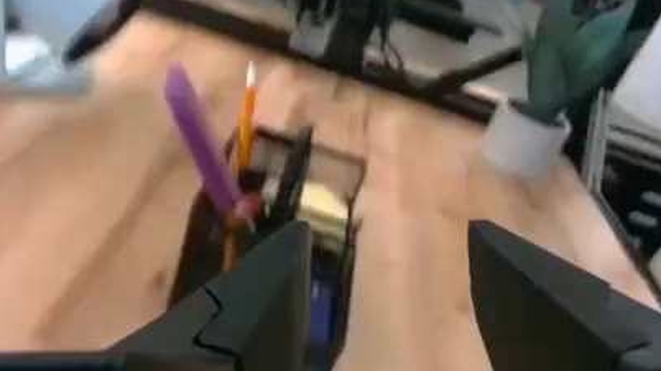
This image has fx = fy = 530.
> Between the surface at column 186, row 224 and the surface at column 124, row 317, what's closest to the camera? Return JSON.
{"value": "surface at column 124, row 317"}
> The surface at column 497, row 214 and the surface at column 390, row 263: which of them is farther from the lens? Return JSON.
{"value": "surface at column 497, row 214"}
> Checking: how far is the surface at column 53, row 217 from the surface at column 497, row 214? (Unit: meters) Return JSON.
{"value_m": 0.410}
